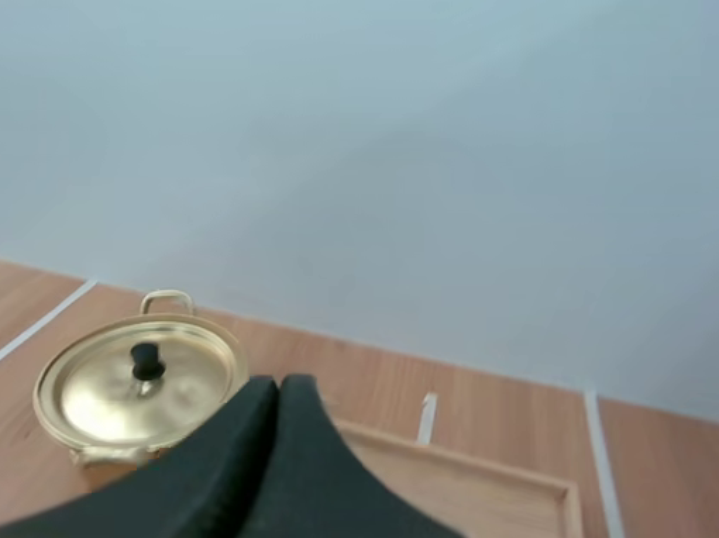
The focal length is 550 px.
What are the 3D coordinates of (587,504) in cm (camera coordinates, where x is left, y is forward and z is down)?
(-19.3, 47.6, 20.1)

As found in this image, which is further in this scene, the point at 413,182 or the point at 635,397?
the point at 635,397

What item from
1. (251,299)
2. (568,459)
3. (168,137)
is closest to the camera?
(568,459)

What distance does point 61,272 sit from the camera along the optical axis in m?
0.710

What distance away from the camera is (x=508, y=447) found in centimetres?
52.4

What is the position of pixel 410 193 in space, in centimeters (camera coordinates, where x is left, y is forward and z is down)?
(-5.0, 53.7, -7.4)

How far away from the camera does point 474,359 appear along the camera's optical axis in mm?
616

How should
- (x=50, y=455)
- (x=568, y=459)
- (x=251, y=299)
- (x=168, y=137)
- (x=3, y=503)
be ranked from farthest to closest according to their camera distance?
(x=251, y=299), (x=168, y=137), (x=568, y=459), (x=50, y=455), (x=3, y=503)

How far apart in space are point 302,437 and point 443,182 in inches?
18.01

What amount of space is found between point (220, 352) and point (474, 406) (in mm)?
261

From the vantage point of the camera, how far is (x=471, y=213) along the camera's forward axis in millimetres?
532

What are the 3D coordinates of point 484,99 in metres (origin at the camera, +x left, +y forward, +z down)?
(-0.108, 0.475, -0.148)

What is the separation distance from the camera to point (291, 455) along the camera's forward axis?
79 mm

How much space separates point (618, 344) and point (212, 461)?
56.6 cm

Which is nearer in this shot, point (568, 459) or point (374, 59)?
point (374, 59)

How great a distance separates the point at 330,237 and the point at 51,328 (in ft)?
1.107

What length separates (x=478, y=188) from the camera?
51.7cm

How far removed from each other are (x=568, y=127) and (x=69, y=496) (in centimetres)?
51.3

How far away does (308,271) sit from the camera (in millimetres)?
612

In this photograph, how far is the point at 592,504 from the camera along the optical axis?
476mm

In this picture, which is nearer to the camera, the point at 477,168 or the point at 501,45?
the point at 501,45

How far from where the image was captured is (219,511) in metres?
0.065

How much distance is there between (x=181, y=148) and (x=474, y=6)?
0.324 m
